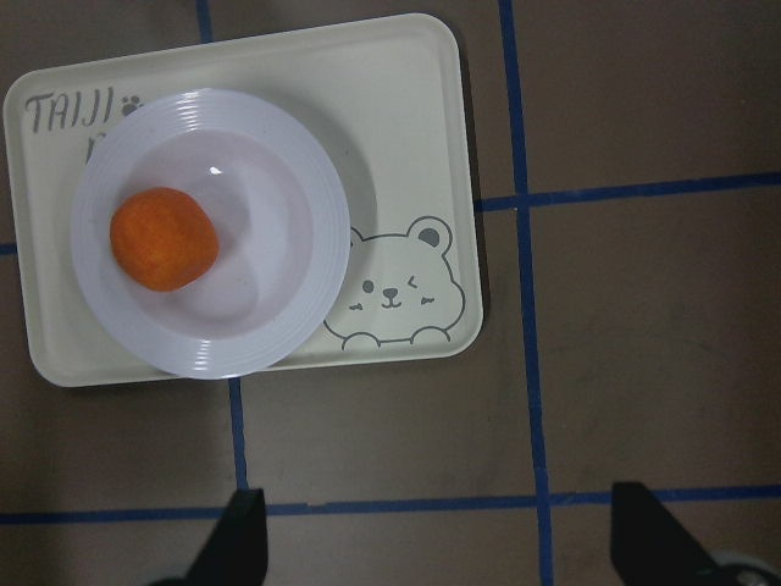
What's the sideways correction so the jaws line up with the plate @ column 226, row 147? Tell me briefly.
Best guess: 146 mm to the left.

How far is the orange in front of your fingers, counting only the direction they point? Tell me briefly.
It's 249 mm.

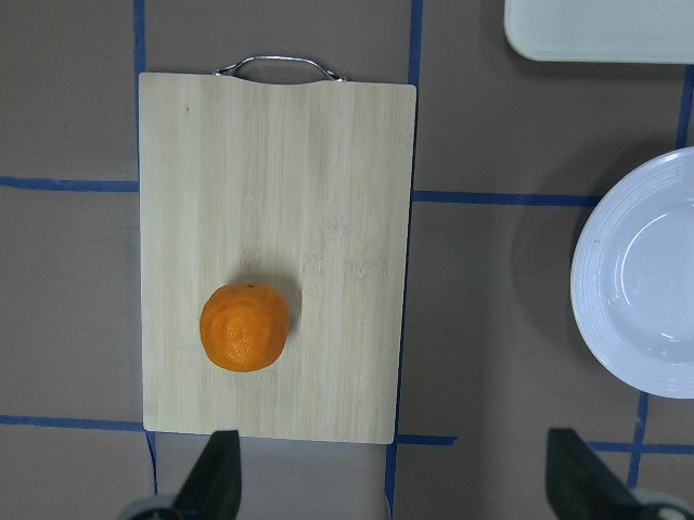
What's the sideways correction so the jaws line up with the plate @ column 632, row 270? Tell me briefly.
Best guess: 242 mm to the right.

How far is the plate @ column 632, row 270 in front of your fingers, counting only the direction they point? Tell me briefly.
It's 302 mm.

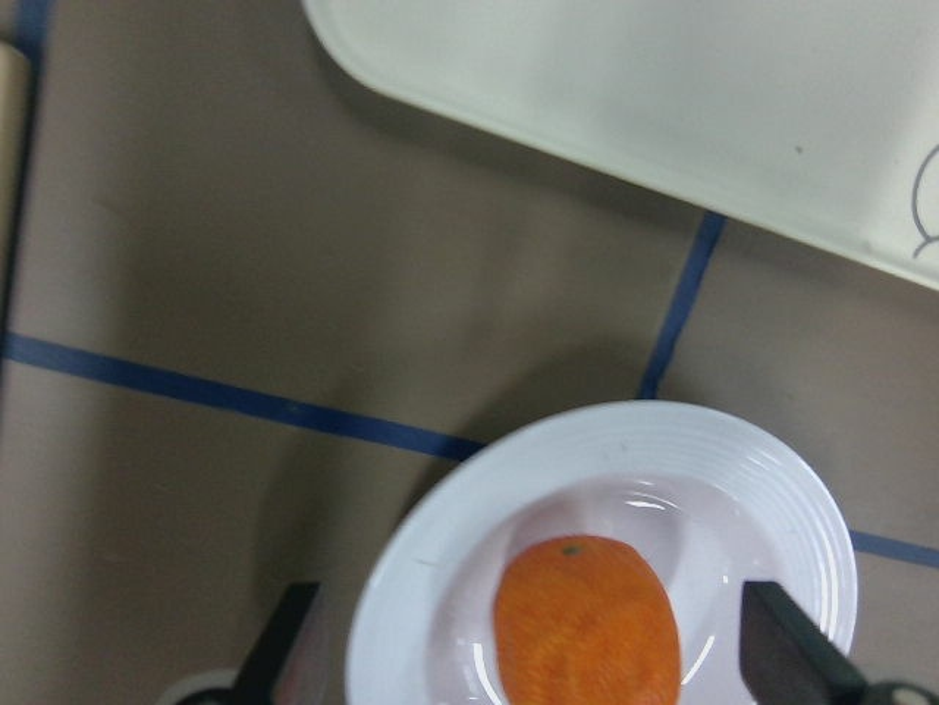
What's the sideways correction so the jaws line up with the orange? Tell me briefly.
Best guess: 26 mm to the right.

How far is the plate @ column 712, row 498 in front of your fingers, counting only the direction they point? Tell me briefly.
It's 119 mm.

